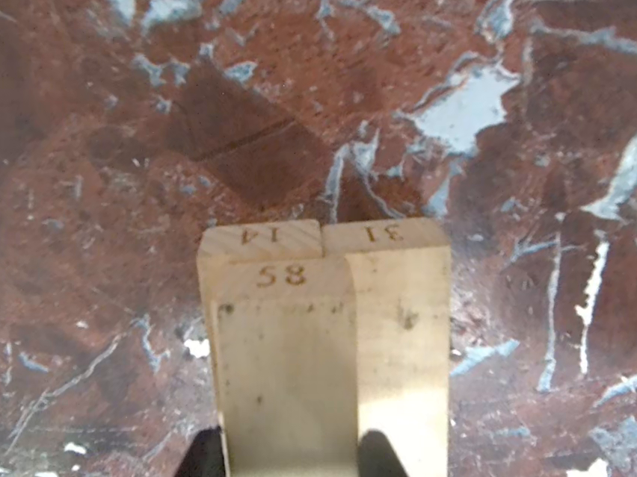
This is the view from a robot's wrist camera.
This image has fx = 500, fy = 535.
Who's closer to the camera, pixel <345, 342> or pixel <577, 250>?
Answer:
pixel <345, 342>
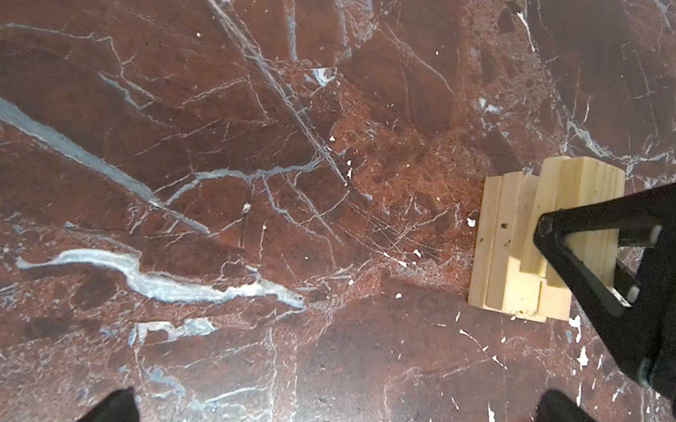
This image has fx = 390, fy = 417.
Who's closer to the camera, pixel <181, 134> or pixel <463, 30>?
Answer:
pixel <181, 134>
